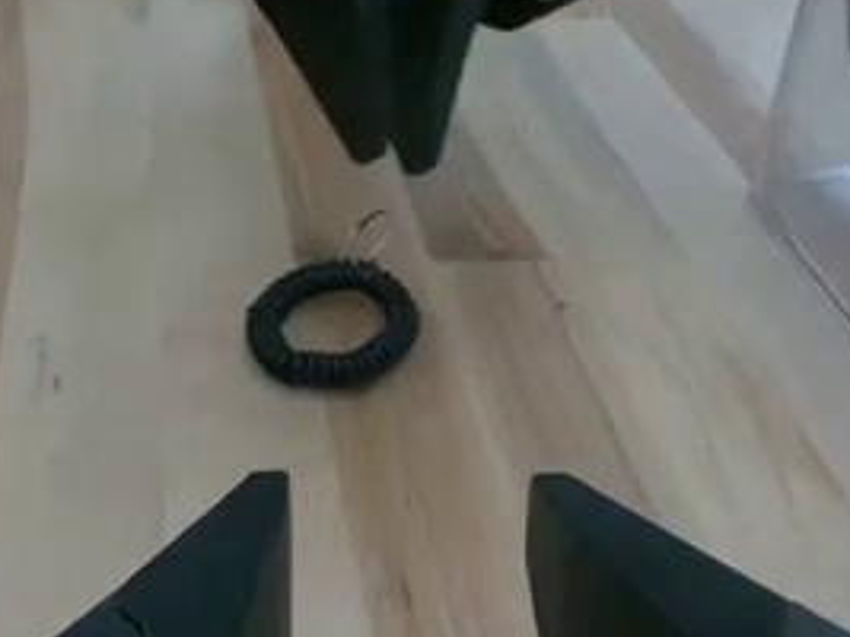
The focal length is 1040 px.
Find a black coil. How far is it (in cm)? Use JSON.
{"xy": [297, 367], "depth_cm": 27.9}
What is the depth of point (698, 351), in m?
0.304
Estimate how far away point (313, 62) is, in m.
0.288
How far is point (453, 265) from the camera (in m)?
0.328
